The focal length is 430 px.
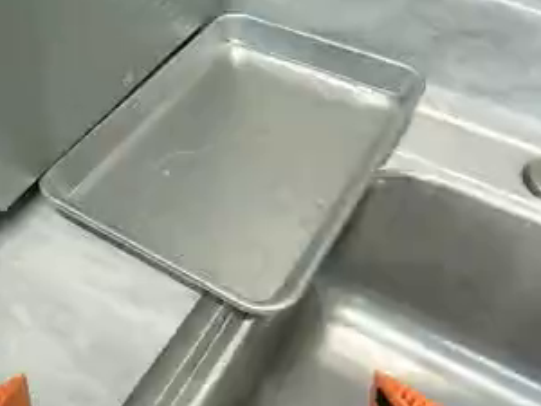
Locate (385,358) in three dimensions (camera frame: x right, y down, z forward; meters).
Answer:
(0.135, 0.185, 0.512)

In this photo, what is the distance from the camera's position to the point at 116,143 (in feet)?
1.320

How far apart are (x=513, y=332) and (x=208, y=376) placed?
357mm

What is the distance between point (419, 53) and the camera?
0.500 metres

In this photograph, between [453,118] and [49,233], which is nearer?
[49,233]

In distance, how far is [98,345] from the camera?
28.1 cm

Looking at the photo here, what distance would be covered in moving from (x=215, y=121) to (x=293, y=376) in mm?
293

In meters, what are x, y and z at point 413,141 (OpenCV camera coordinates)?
(0.134, -0.054, 0.462)

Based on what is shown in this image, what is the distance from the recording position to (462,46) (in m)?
0.482

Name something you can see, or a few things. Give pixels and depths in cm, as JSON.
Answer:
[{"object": "shallow metal tray", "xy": [237, 163], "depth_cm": 41.1}]

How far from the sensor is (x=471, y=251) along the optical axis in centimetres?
45.6

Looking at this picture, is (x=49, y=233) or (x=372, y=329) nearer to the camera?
(x=49, y=233)

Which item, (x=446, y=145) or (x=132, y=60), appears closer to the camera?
(x=132, y=60)

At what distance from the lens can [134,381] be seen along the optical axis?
26.9 cm

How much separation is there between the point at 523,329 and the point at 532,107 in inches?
8.68

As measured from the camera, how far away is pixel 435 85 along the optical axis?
51.0cm

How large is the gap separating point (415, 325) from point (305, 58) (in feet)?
1.070

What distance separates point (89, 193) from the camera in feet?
1.200
